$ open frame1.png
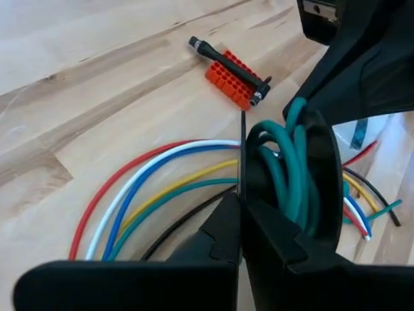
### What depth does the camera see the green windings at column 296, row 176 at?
roughly 10.6 centimeters

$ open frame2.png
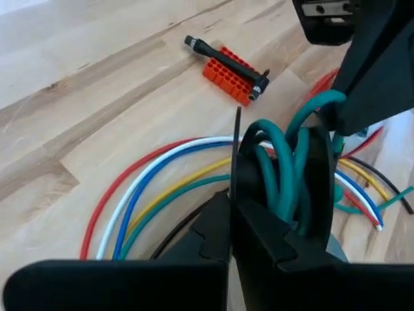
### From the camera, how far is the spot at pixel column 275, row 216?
roughly 8.0 centimeters

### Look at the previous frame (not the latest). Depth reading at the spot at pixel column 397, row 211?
roughly 36.3 centimeters

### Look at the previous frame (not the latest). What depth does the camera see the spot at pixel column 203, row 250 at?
roughly 6.1 centimeters

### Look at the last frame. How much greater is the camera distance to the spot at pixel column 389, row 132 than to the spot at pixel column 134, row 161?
roughly 16.8 centimeters

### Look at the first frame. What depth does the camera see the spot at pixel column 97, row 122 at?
roughly 24.2 centimeters

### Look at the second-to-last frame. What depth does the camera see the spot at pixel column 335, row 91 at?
roughly 13.6 centimeters

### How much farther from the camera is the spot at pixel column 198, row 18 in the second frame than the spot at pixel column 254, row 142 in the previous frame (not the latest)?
23.4 centimeters

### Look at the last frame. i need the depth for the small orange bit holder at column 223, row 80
roughly 31.1 centimeters

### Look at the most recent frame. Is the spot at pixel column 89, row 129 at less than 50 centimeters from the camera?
yep

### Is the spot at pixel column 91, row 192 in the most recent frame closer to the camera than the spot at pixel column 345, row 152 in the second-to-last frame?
yep

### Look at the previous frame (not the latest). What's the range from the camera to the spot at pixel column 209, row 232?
roughly 7.0 centimeters

